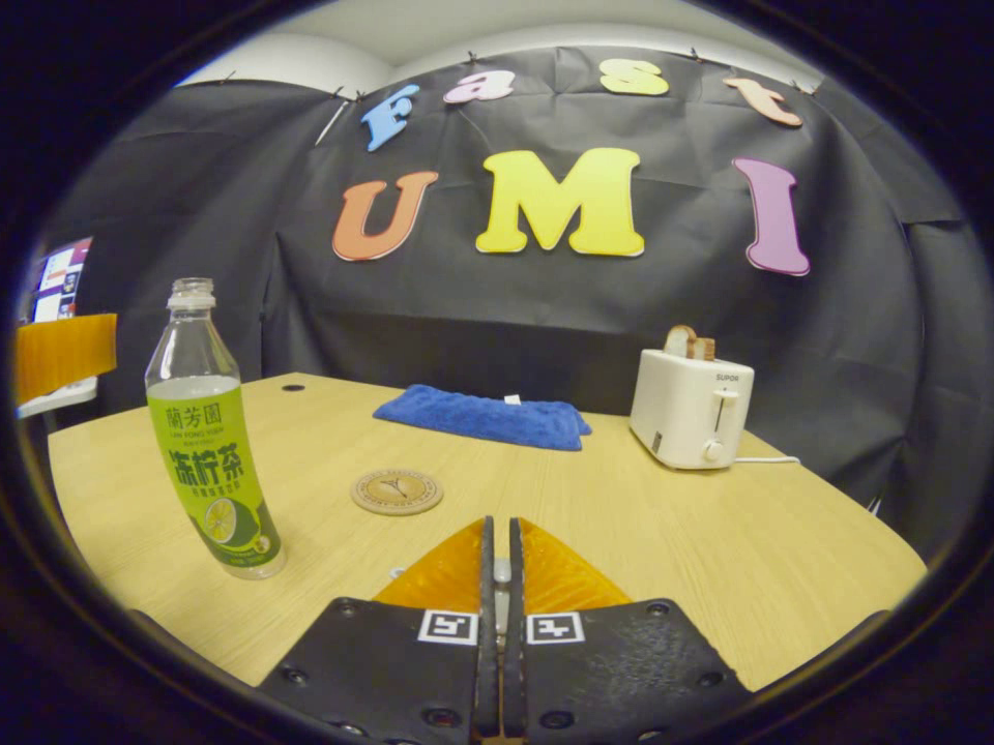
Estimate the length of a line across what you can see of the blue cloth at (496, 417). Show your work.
Physical size ≈ 36.5 cm
Opposite edges: (384, 404), (590, 429)
Size in the image = √((590 − 384)² + (429 − 404)²) = 208 px
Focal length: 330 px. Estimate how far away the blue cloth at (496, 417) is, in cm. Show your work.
Depth = focal length × physical size / size in the image = 330 × 36.5 / 208 = 57.9 cm
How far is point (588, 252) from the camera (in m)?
0.598
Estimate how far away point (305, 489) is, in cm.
26.8
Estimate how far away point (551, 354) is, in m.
0.646
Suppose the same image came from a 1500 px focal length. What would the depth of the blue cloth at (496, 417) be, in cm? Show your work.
Depth = focal length × physical size / size in the image = 1500 × 36.5 / 208 = 263.2 cm
